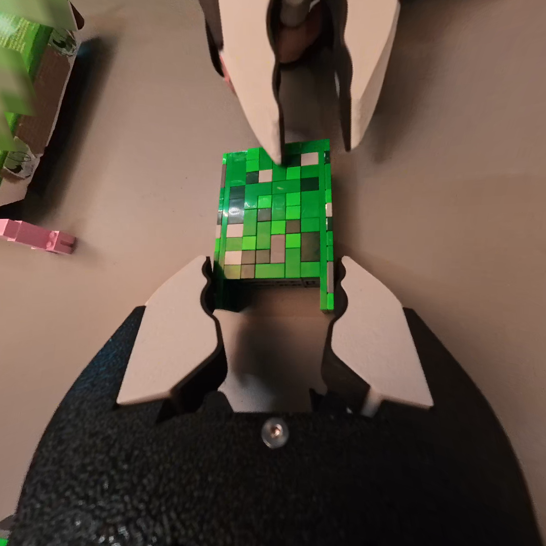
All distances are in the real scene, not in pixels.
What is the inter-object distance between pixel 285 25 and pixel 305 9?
14 mm

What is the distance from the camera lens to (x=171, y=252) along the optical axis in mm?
174

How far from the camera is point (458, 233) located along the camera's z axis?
0.13 meters

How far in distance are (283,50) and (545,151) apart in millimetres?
176

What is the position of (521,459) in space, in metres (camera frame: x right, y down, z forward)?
(0.115, 0.086, 0.106)

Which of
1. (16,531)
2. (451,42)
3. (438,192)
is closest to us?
(16,531)

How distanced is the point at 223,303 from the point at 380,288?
0.255ft

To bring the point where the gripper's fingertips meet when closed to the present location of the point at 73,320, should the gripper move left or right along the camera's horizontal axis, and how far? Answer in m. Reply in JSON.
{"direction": "left", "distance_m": 0.156}

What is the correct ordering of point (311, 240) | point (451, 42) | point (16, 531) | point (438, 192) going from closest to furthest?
1. point (16, 531)
2. point (311, 240)
3. point (438, 192)
4. point (451, 42)

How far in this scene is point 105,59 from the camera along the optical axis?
0.25 m

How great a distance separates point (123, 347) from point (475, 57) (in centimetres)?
26.6

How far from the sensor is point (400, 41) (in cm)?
17.3

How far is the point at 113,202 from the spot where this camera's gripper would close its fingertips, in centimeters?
15.7

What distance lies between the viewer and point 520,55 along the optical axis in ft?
0.49

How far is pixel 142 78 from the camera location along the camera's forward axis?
0.23 meters

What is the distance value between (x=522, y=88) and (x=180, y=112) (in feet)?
0.82

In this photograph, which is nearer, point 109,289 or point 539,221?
point 539,221

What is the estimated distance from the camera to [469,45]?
0.523 ft

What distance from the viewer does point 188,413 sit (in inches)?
2.68

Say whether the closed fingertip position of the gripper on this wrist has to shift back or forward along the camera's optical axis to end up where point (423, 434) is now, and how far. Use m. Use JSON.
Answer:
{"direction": "back", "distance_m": 0.091}

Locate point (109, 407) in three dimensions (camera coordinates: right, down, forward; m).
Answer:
(-0.041, 0.034, 0.057)

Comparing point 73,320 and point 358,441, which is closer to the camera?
point 358,441

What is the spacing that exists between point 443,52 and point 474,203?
11.8 cm

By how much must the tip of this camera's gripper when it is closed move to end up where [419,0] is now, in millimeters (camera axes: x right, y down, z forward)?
(112, -201, 33)

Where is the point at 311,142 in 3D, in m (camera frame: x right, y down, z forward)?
(0.022, -0.075, 0.132)

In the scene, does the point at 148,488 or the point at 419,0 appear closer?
the point at 148,488

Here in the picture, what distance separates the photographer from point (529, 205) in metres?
0.13
